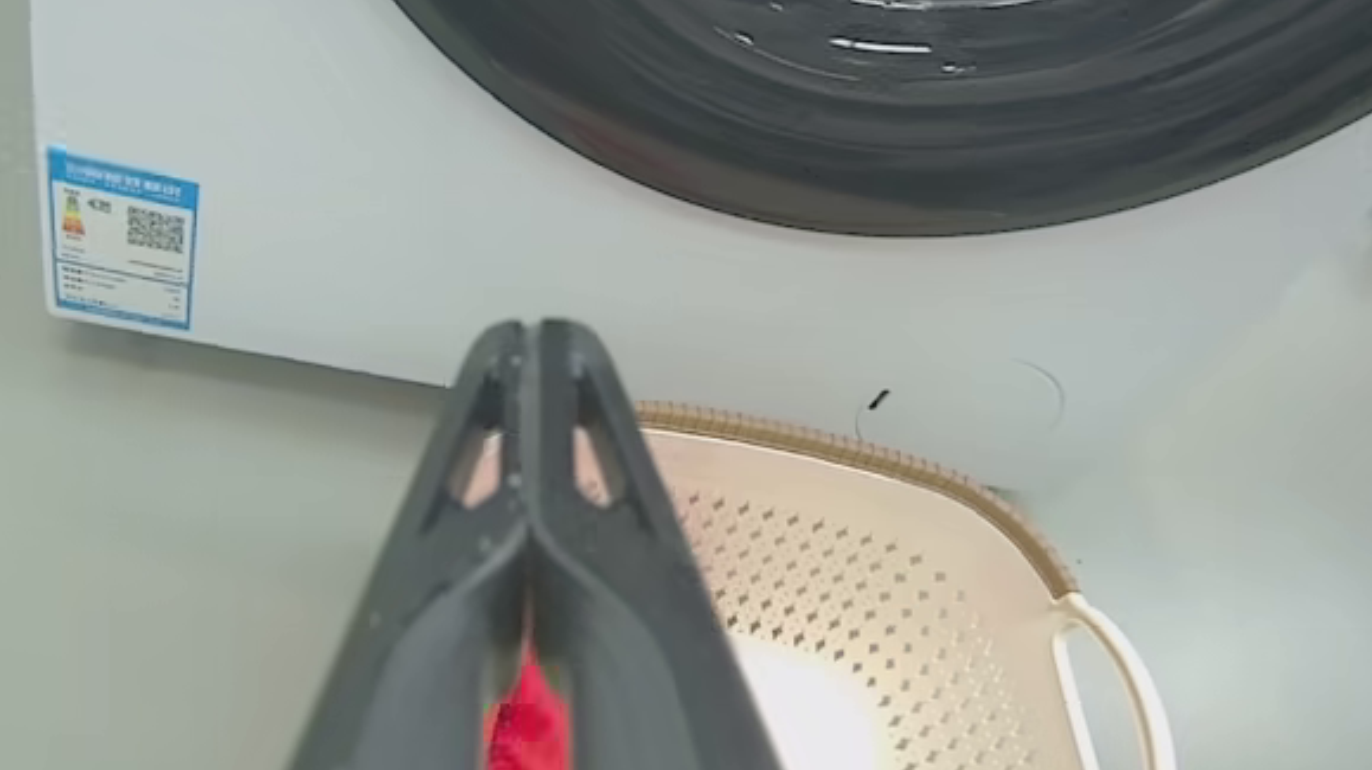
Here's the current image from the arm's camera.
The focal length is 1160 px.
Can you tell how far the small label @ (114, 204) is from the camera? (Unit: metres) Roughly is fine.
0.54 m

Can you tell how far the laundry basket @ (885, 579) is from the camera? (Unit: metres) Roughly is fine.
0.56 m

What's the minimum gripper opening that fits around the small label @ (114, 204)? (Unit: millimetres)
71 mm

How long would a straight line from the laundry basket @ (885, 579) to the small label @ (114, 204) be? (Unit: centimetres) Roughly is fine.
41 cm

